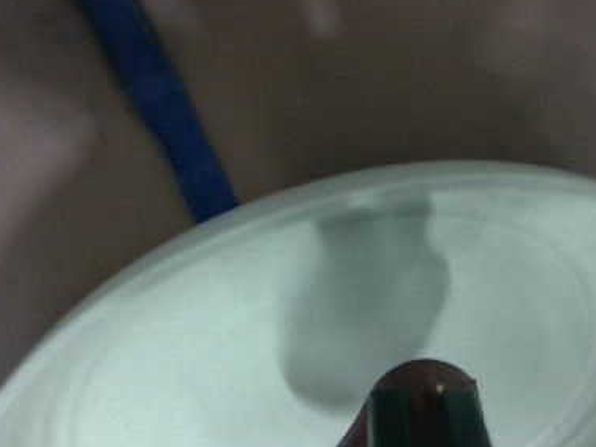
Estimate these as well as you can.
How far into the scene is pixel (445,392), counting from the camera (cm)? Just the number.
15.4
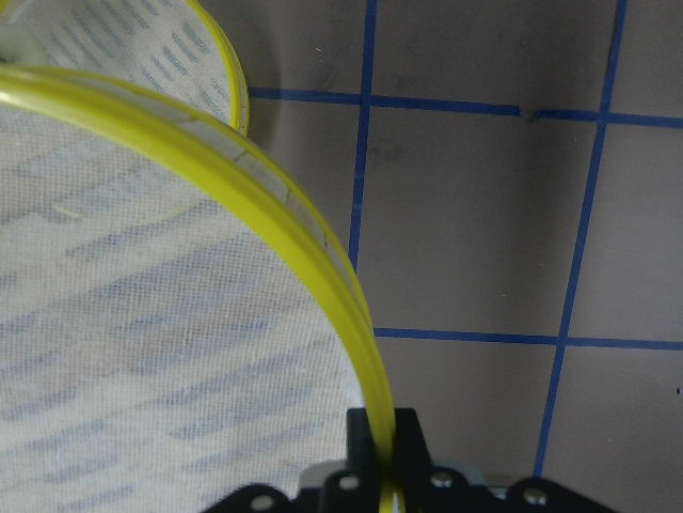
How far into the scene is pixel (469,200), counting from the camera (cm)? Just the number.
50.2
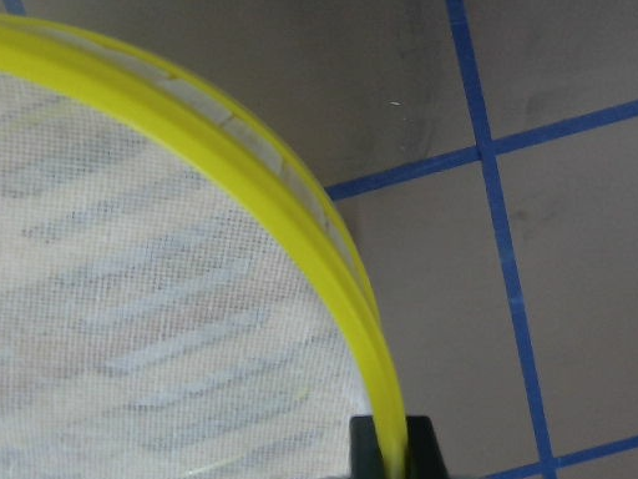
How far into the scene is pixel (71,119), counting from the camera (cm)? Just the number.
13.8
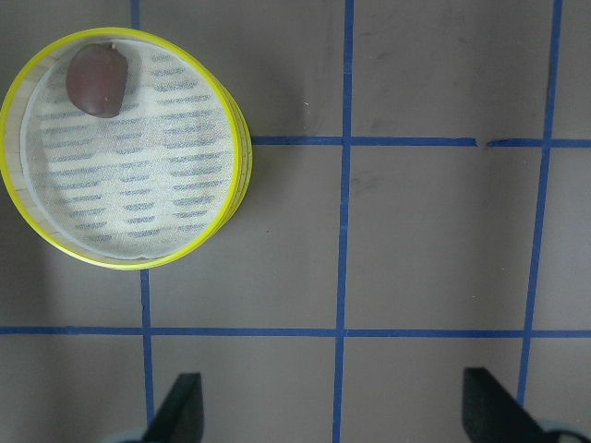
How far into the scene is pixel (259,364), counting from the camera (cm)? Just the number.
54.5
